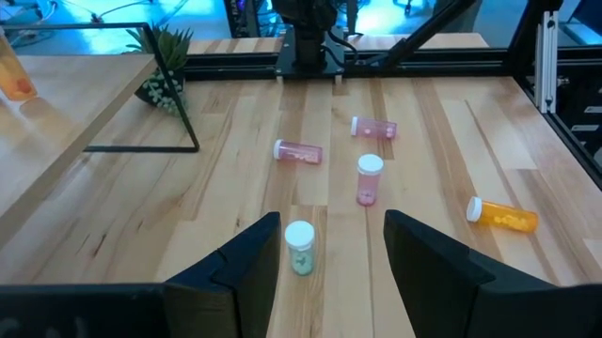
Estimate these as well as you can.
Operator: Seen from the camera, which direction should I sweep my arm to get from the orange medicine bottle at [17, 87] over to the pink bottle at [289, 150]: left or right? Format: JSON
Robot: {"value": "right"}
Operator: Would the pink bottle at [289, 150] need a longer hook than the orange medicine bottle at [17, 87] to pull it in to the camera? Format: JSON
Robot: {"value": "yes"}
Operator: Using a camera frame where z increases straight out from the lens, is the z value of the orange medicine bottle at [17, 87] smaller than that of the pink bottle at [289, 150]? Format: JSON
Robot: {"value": "yes"}
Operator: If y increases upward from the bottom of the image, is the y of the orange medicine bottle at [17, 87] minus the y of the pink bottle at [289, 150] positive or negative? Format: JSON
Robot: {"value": "positive"}
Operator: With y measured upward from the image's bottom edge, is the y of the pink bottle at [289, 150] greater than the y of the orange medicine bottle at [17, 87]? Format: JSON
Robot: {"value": "no"}
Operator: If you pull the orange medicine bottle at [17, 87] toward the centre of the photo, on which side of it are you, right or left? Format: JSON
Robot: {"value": "right"}
